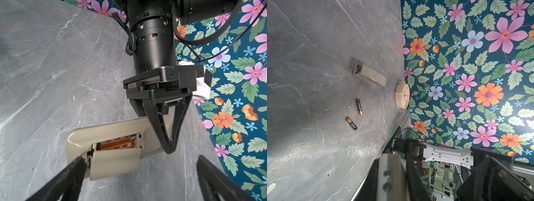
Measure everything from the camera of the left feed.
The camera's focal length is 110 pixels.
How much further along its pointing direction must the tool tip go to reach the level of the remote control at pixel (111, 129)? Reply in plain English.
Counting only the direction the gripper points, the remote control at pixel (111, 129) is ahead of the jaw tips by 3.3 cm.
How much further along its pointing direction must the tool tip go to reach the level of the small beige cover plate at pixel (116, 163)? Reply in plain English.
Counting only the direction the gripper points, the small beige cover plate at pixel (116, 163) is ahead of the jaw tips by 1.7 cm.
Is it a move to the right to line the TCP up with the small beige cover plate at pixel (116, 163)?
No.
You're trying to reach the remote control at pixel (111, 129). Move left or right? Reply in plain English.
Compared with the jaws, the remote control at pixel (111, 129) is off to the left.
